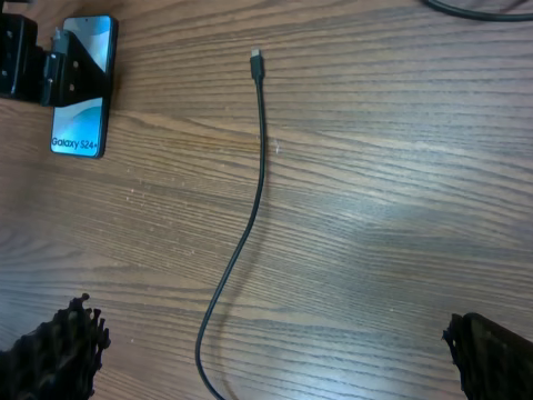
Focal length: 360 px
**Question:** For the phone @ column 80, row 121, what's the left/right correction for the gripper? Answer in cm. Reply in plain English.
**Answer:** Laterally, the phone @ column 80, row 121 lies away from the gripper tips by 23.0 cm to the left.

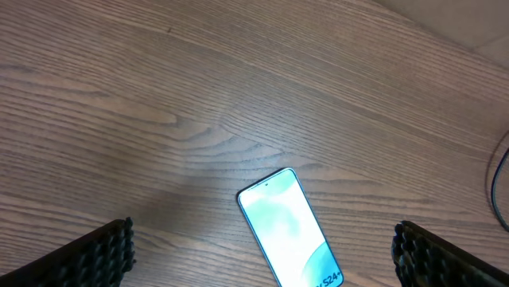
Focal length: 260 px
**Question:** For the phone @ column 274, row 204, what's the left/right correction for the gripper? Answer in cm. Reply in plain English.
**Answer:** Laterally, the phone @ column 274, row 204 lies away from the gripper tips by 2.3 cm to the right.

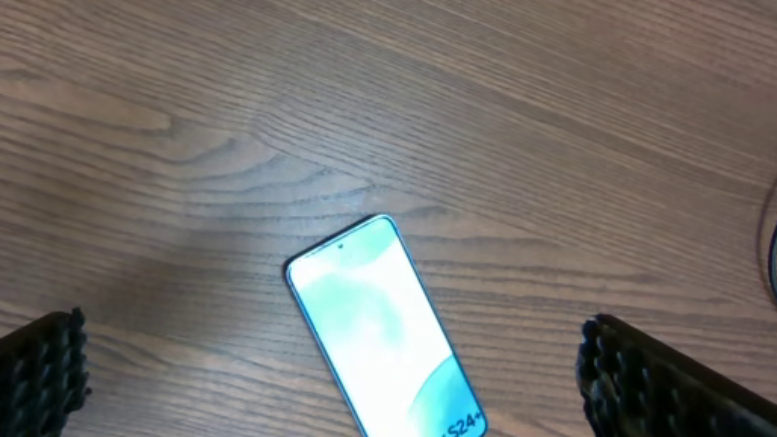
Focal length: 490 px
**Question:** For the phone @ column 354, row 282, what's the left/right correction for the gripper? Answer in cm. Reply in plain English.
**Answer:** Laterally, the phone @ column 354, row 282 lies away from the gripper tips by 2.3 cm to the right.

